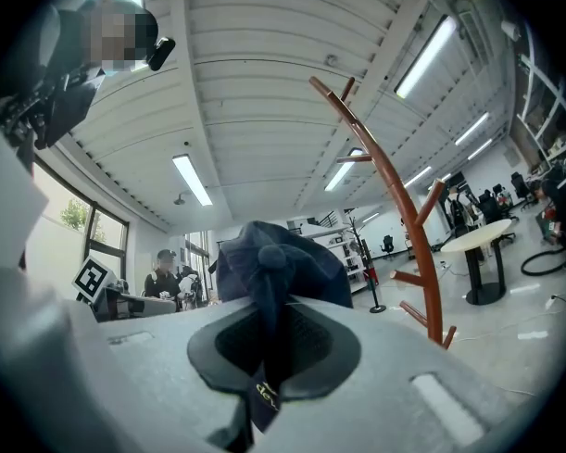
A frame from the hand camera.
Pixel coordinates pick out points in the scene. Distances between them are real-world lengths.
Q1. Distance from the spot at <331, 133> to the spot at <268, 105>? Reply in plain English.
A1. approx 1.10 meters

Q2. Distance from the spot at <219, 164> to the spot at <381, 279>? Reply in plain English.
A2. approx 5.02 meters

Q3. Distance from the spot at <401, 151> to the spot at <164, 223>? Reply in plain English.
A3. approx 6.10 meters

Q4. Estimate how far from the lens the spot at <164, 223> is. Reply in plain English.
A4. Estimated at 2.95 meters.

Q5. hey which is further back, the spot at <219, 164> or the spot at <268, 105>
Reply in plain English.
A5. The spot at <219, 164>, by depth.

